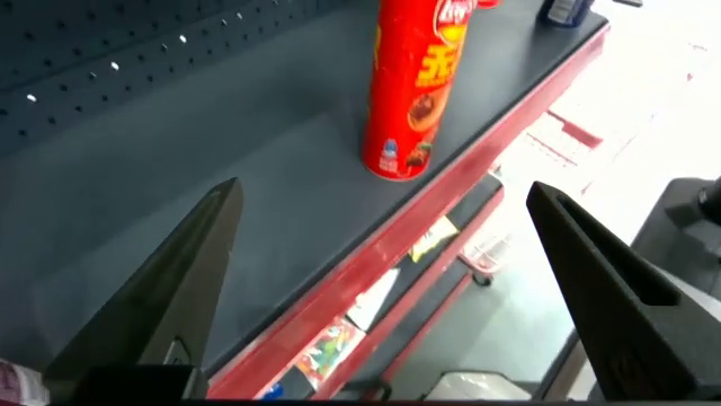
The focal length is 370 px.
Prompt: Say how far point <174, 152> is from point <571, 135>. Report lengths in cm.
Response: 74.9 centimeters.

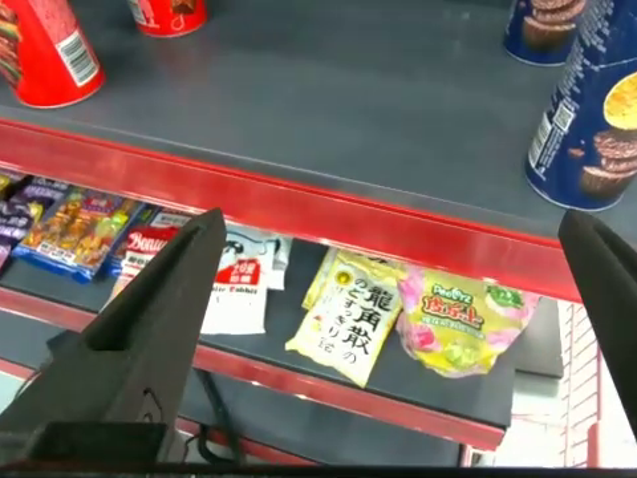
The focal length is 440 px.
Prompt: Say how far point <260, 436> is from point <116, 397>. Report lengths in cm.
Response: 100.3 centimeters.

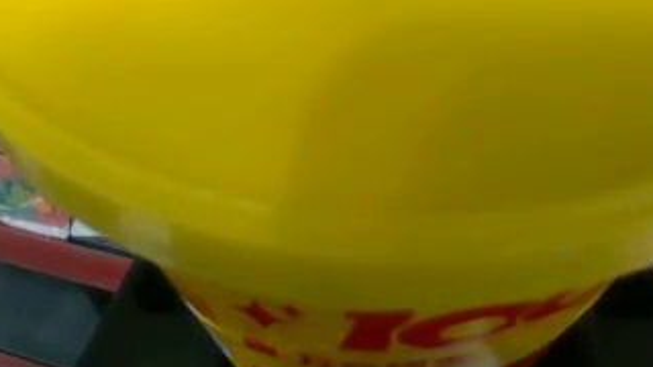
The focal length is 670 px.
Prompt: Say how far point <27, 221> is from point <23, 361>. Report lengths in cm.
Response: 45.2 centimeters.

